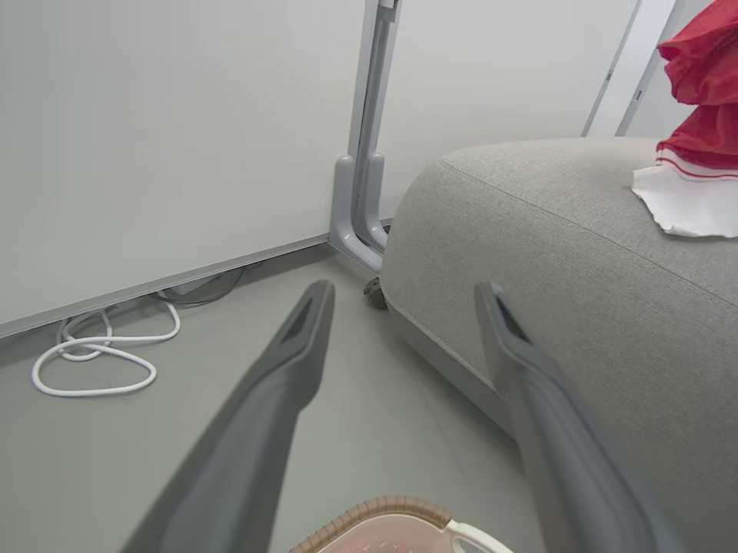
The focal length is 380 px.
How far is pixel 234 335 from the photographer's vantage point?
64.1 cm

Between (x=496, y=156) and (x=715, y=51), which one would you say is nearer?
(x=715, y=51)

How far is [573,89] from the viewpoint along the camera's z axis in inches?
43.39

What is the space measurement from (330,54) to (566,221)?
0.451 meters

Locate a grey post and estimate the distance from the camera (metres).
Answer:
(365, 191), 0.779 metres

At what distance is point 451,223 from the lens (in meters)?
0.434

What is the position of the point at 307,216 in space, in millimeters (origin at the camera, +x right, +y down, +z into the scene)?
(-113, -115, 730)

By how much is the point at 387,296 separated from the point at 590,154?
0.349m

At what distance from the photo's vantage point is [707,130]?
1.019ft

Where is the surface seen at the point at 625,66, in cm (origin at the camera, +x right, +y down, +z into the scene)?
(85.1, -70.4, 111.1)

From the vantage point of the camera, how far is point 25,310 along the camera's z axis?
1.674 ft

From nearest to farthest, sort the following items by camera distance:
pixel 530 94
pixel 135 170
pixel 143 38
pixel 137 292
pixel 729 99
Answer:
1. pixel 729 99
2. pixel 143 38
3. pixel 135 170
4. pixel 137 292
5. pixel 530 94

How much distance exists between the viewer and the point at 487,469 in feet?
1.606

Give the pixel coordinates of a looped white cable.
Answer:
(96,357)

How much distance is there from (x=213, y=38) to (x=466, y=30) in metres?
0.497

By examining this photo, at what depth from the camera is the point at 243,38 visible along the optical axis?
0.494 meters

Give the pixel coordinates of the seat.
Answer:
(696, 346)

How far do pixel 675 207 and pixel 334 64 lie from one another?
0.517 metres

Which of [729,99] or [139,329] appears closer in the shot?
[729,99]

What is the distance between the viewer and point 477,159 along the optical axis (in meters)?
0.451
